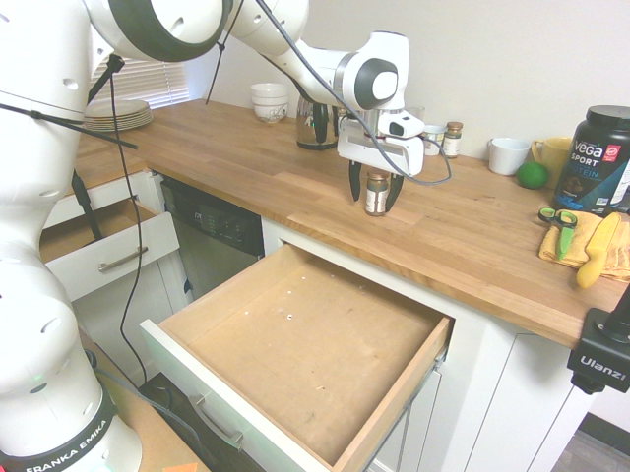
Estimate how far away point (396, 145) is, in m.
0.754
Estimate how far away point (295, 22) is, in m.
0.473
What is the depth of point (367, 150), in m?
0.807
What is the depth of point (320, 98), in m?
0.707
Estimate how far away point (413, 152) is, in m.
0.730
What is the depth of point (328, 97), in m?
0.689
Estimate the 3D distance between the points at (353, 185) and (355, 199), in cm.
3.3
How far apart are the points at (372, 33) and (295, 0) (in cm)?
26.9
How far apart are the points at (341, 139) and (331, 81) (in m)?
0.194
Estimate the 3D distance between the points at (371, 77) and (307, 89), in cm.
13.2
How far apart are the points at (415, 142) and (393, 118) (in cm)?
6.2
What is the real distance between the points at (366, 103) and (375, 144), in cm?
14.5
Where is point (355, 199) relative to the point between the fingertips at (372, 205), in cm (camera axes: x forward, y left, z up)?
1.5, 3.6, 1.5
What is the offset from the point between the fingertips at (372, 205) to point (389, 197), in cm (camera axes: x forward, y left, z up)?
-5.3, -2.8, 1.3
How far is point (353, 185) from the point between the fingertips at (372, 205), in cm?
6.2
